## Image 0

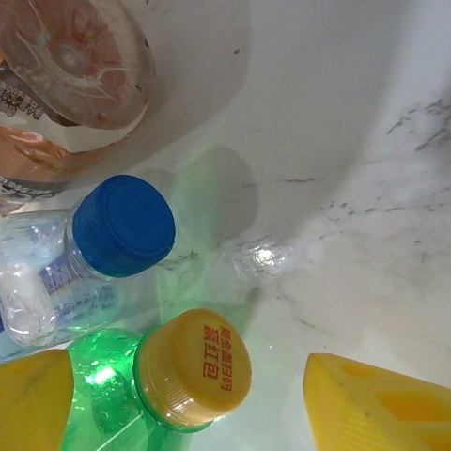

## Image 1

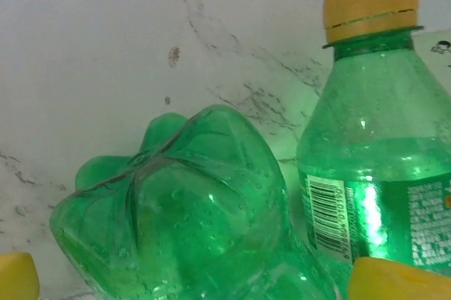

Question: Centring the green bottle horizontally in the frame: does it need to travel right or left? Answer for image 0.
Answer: right

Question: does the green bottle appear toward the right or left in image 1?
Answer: right

